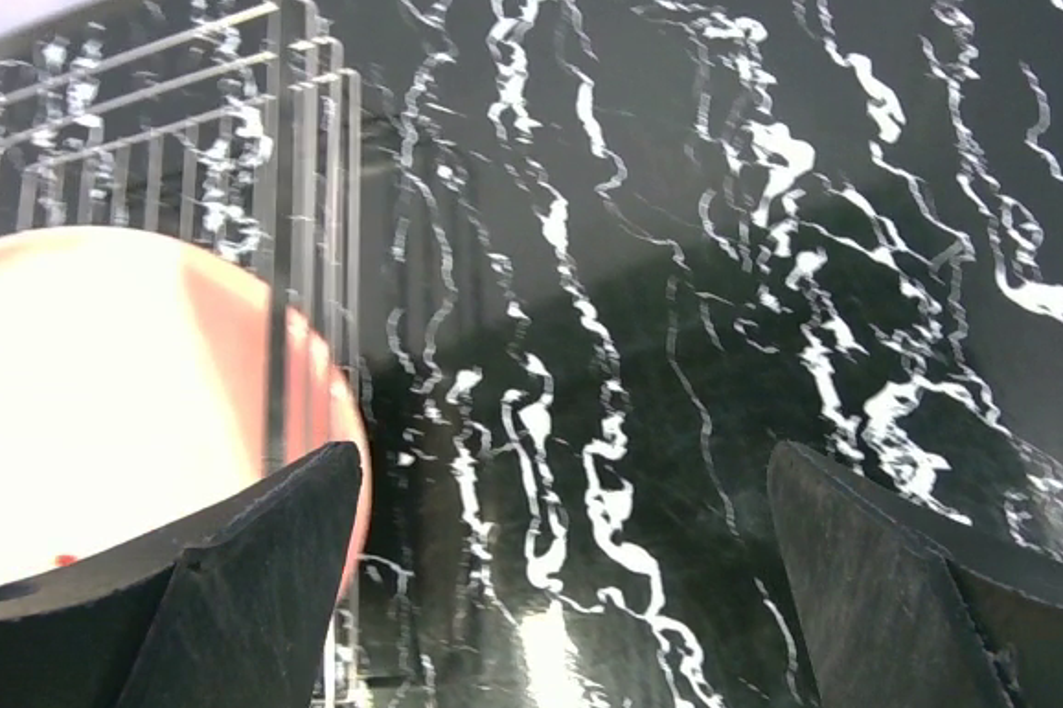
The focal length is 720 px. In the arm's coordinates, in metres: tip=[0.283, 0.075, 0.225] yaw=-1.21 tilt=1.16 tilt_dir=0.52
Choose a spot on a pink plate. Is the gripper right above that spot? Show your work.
Pink plate: pixel (131, 388)
Going straight down, the gripper lands at: (720, 517)
Gap right in the image ~ -0.223 m
Gap up in the image ~ 0.051 m
Image right, in the arm's axes = (cos(yaw), sin(yaw)) = (cos(-1.21), sin(-1.21)) = (0.353, -0.936)
Image up, in the arm's axes = (-sin(yaw), cos(yaw)) = (0.936, 0.353)
Move = gap right * image right + gap up * image up = -0.223 * (0.353, -0.936) + 0.051 * (0.936, 0.353) = (-0.031, 0.227) m
Target = tip + move = (0.283, 0.075) + (-0.031, 0.227) = (0.252, 0.302) m
Distance to move = sqrt((-0.031)**2 + 0.227**2) = 0.229 m
Lined up (within 0.02 m)? 0.229 >= 0.02, so no
